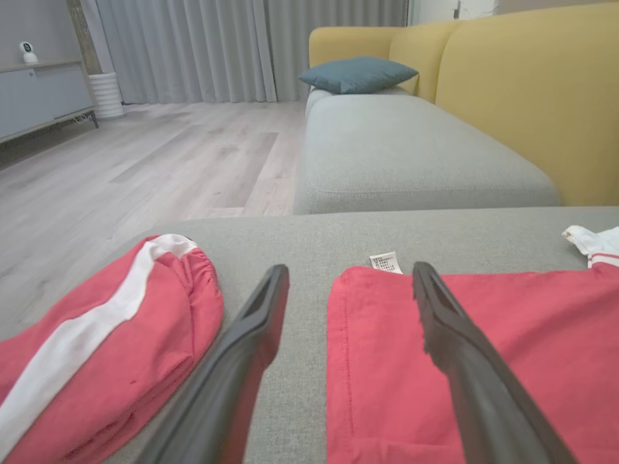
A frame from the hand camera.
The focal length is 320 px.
Input: Give me the depth of point (260, 106). Report lengths in feet. Digits only.
Output: 11.0
Input: distance point (4, 384) and point (367, 87)
Report lengths in feet. Digits only.
Output: 5.4
Input: distance camera point (440, 428)
Report lengths in feet. Digits only.
Output: 0.6
